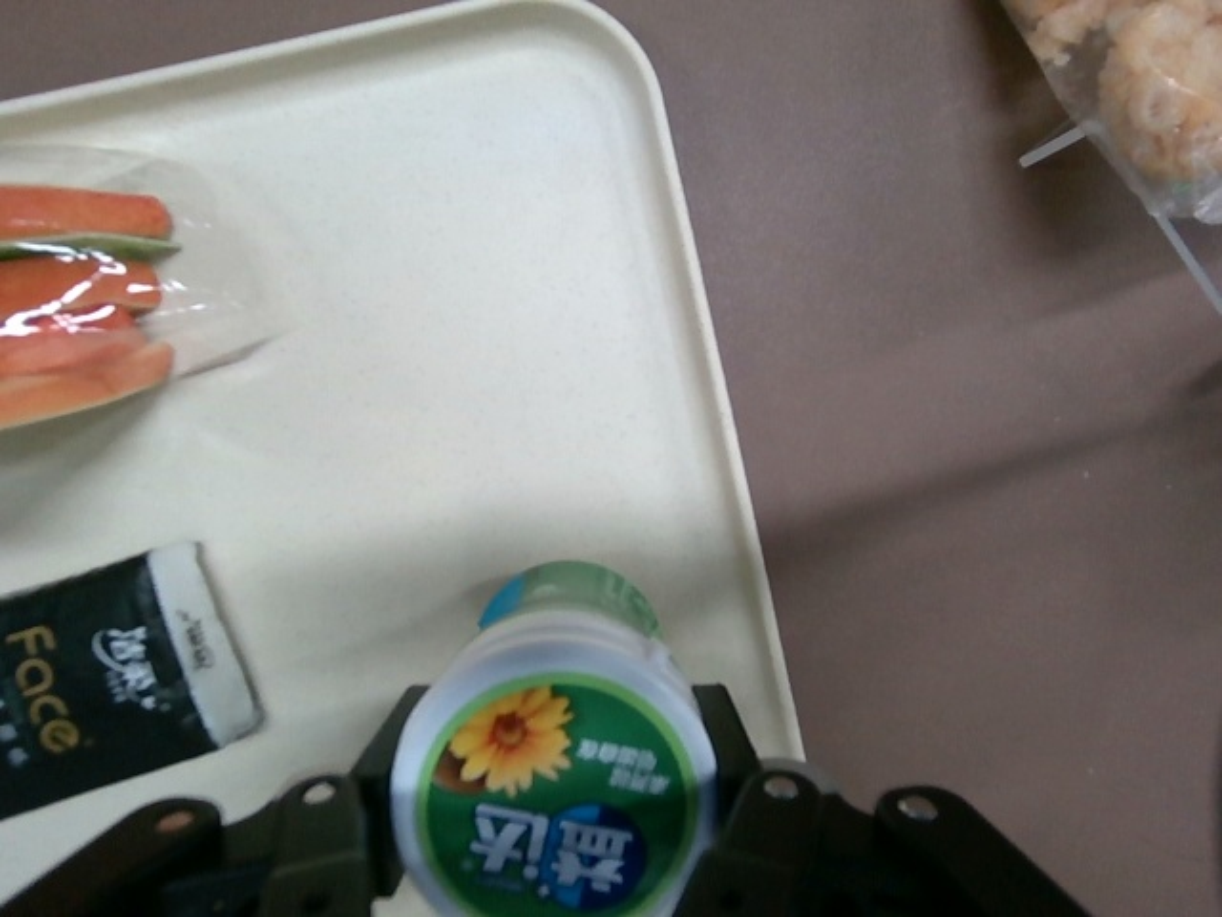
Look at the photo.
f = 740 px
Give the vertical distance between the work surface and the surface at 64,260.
4 cm.
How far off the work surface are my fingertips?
6 cm.
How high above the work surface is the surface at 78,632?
3 cm.
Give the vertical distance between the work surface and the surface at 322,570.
0 cm.
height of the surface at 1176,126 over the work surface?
5 cm.
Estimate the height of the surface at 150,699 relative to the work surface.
3 cm.
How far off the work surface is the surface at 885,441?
0 cm.
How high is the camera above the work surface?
21 cm.
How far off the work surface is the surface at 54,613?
3 cm.
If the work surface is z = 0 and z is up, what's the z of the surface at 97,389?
3 cm.
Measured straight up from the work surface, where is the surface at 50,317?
4 cm.
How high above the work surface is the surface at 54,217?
4 cm.
